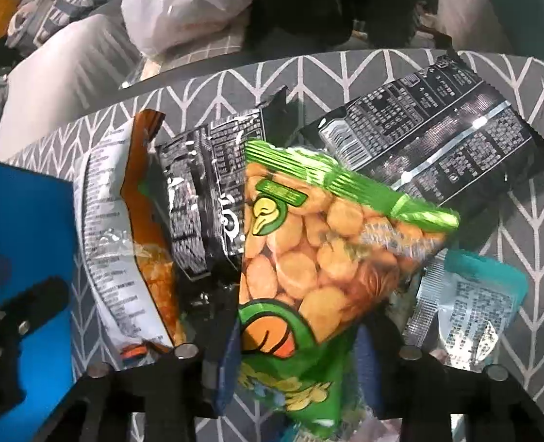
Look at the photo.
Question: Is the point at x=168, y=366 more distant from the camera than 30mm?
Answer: yep

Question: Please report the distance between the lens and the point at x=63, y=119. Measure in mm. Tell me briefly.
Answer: Roughly 751mm from the viewpoint.

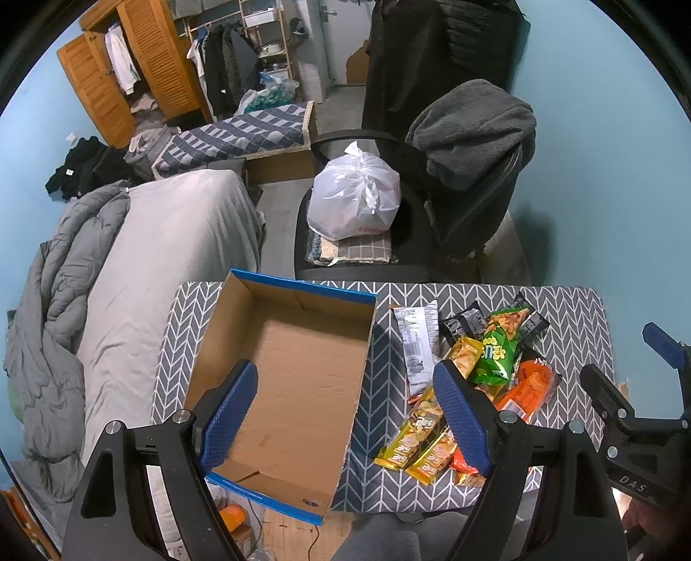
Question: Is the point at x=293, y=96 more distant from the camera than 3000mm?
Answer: nope

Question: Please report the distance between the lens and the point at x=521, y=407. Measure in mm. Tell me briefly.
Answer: Roughly 264mm from the viewpoint.

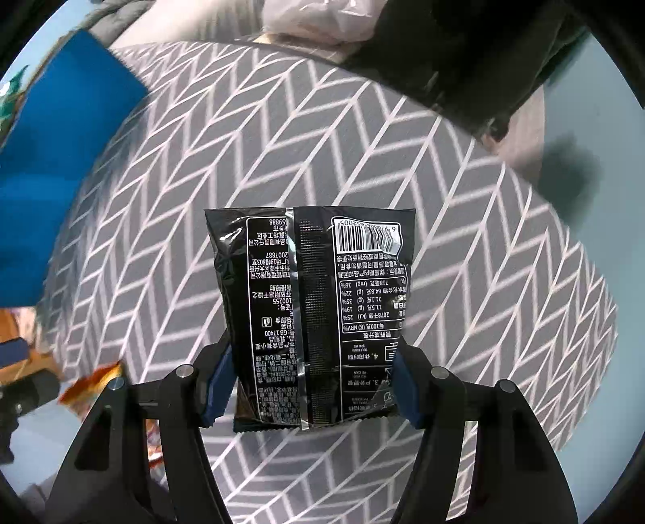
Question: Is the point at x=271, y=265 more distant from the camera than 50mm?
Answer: yep

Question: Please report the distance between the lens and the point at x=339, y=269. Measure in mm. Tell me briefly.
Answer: Roughly 96mm from the viewpoint.

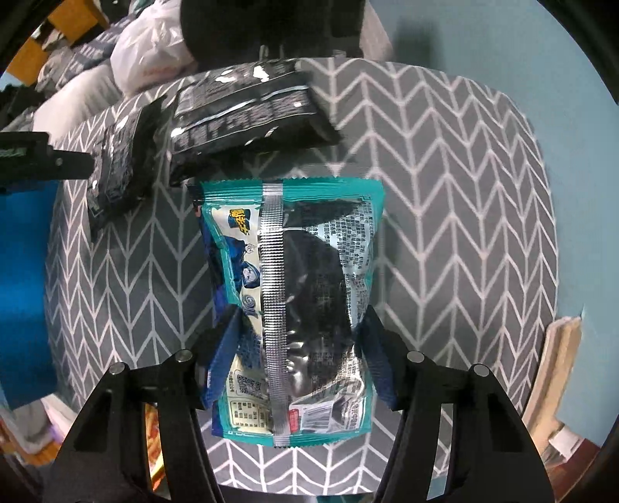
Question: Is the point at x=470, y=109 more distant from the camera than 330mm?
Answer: nope

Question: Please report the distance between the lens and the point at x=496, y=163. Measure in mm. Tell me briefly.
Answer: Roughly 140mm from the viewpoint.

